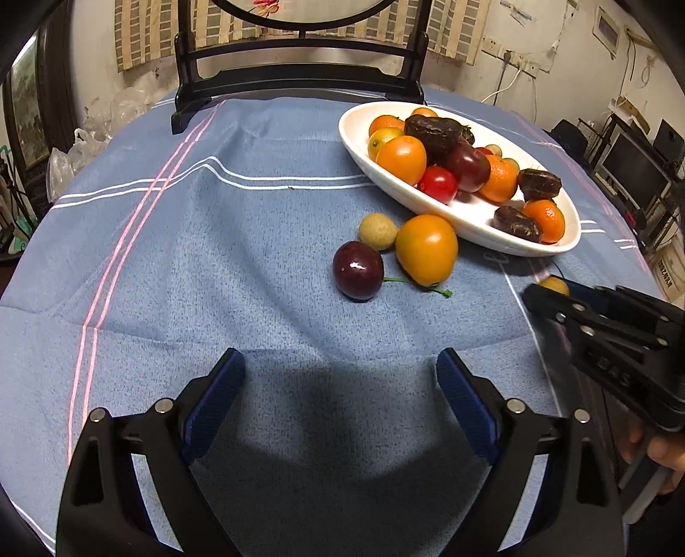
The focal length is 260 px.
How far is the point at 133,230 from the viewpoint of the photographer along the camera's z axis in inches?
5.90

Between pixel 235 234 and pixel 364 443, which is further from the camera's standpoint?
pixel 235 234

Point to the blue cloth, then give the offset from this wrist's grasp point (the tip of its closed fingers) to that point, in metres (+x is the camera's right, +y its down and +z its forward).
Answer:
(171, 279), offset (-0.095, -0.036, -0.003)

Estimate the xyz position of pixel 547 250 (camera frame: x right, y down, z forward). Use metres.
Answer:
(0.137, -0.020, 0.132)

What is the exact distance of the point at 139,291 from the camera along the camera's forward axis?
0.124 meters

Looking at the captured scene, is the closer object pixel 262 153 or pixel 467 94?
pixel 262 153

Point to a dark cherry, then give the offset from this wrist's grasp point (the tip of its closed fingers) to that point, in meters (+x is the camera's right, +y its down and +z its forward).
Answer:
(358,270), offset (0.009, -0.040, -0.003)

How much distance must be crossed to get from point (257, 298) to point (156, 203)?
13.3 cm

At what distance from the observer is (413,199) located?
5.82 inches

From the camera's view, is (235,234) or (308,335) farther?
(235,234)

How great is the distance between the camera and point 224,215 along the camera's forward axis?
6.26 inches

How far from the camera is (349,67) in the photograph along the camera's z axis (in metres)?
0.290

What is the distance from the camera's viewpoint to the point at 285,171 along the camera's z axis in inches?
8.06

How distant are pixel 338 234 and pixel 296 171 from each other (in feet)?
0.267

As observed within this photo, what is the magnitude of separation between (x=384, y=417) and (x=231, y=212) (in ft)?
0.510

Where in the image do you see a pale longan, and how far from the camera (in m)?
[378,232], 0.150 m

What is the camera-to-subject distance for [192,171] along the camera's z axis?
17.3cm

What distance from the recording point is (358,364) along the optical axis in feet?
0.390

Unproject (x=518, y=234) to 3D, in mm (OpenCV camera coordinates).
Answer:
(121, -32, 147)

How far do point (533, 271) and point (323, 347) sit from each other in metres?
0.173

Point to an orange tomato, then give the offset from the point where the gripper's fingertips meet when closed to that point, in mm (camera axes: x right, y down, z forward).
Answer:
(426,250), offset (46, -51, 2)
